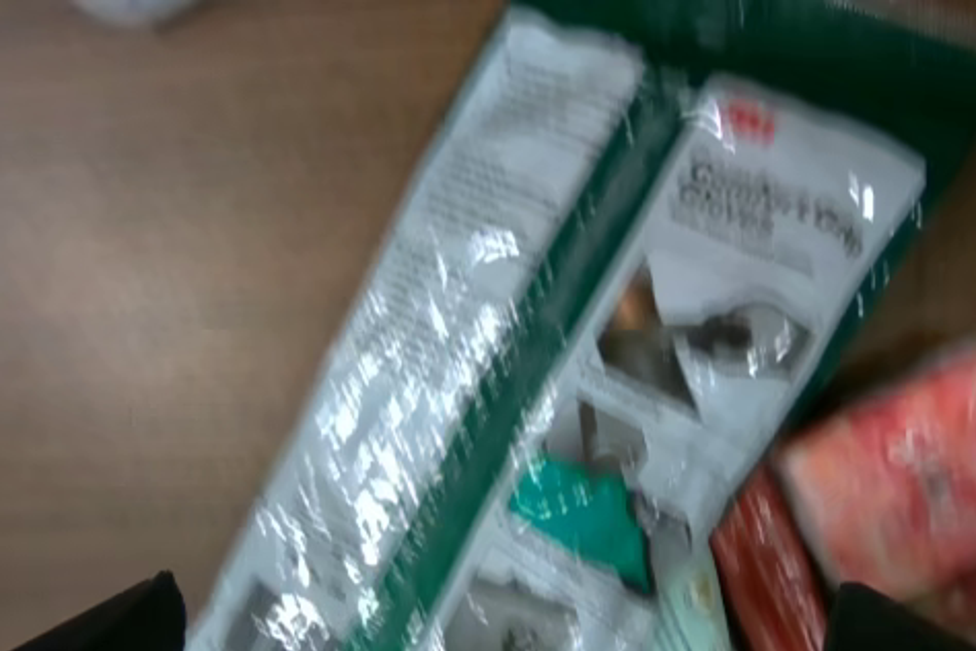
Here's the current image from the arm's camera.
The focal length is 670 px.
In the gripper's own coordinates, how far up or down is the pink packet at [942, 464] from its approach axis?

Down 2.9 cm.

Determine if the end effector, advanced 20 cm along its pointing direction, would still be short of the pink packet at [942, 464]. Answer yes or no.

No.

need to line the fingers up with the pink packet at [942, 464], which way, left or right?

Right.

